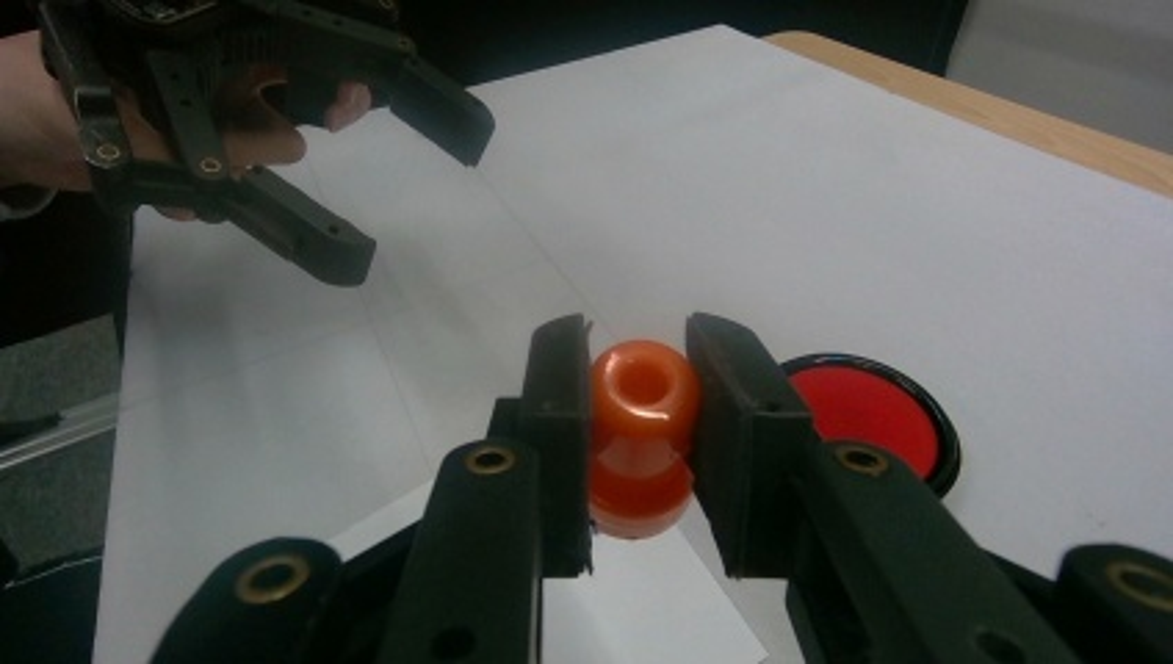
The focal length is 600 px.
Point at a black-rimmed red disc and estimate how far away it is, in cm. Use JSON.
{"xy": [870, 405], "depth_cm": 21.1}
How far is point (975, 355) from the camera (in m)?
0.24
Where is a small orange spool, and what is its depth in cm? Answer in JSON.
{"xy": [645, 385], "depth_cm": 9.6}
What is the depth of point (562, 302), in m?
0.28
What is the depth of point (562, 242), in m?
0.32
